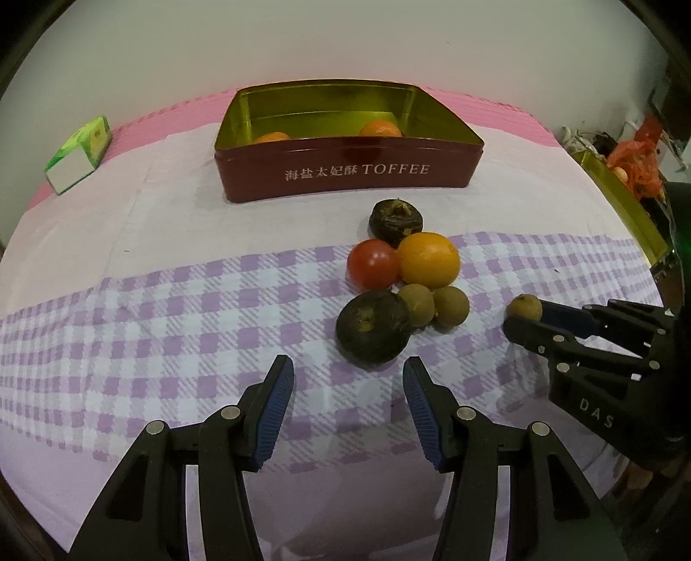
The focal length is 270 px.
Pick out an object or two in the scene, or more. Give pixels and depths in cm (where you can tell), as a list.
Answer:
- green box [80,153]
- big dark fruit [374,326]: 12.9 cm

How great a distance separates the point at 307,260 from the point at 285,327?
0.049m

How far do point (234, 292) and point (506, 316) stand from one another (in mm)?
180

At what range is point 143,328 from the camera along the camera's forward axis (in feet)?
0.452

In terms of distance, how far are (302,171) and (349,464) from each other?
19.6 centimetres

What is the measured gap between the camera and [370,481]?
0.356 ft

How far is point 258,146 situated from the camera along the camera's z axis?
159 mm

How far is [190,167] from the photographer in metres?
0.224

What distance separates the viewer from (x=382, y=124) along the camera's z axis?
0.676 ft

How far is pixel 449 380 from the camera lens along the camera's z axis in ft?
0.461

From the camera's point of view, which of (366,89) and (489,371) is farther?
(366,89)

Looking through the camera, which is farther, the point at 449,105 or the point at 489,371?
the point at 449,105

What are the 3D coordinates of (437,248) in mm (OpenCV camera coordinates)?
(54, -26, 150)

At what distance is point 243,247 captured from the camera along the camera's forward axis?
0.175 meters

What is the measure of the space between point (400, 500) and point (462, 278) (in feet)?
0.489

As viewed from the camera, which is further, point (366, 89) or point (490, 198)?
point (366, 89)

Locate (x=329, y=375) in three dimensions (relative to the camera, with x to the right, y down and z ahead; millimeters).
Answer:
(-9, 45, 138)

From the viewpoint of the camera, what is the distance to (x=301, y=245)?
0.588 ft
